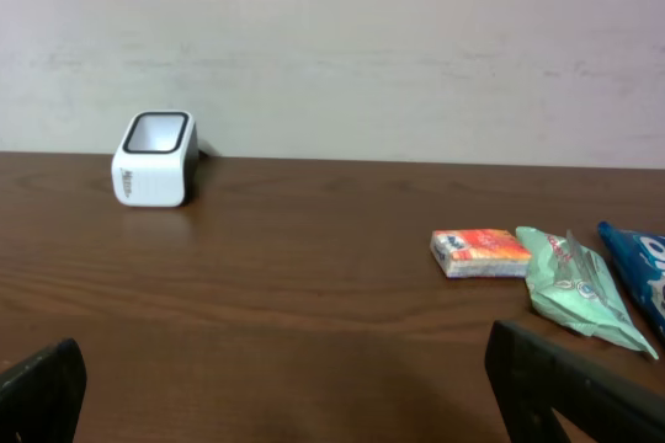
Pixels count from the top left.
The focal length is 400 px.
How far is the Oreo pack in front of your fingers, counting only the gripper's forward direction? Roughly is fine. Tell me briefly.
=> About 23 cm.
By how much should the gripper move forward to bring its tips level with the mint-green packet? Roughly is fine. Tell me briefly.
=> Around 18 cm to go.
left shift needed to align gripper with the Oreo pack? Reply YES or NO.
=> NO
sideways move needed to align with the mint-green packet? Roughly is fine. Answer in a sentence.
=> I'd say 23 cm to the right.
